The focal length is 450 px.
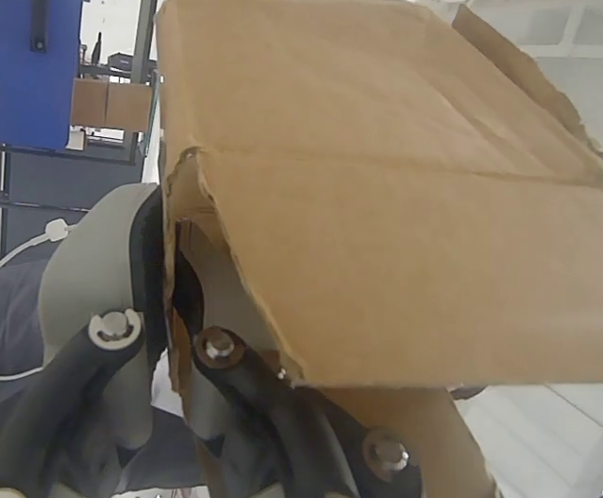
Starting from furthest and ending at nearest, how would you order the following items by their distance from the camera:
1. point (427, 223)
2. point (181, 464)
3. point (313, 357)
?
point (181, 464)
point (427, 223)
point (313, 357)

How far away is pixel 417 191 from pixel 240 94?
44mm

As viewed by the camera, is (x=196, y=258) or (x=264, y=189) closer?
(x=264, y=189)

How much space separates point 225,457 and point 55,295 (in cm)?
5.3

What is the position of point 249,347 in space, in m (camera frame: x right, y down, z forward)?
(-0.010, 0.019, 0.091)

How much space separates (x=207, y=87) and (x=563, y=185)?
0.082 meters

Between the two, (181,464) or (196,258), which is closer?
(196,258)

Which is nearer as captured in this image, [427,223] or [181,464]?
[427,223]

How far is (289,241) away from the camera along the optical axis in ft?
0.283

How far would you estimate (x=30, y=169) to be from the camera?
3752 mm

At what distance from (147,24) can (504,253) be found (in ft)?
6.391

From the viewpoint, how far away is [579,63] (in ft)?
16.714

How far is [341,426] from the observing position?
0.085 meters

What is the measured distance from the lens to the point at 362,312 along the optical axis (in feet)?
0.273

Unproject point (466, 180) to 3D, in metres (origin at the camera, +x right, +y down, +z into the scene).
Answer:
(0.034, -0.015, 0.107)

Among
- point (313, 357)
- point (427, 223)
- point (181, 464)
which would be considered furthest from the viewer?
point (181, 464)

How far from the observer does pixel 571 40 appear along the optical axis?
5.099 metres

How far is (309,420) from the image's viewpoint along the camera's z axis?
0.080 m

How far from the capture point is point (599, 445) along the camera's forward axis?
14.577 feet

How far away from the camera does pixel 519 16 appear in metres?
5.568

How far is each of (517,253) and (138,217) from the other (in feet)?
0.272

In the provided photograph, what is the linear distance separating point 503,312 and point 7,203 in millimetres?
4692

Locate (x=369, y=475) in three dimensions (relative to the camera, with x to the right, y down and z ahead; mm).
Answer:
(10, 36, 77)
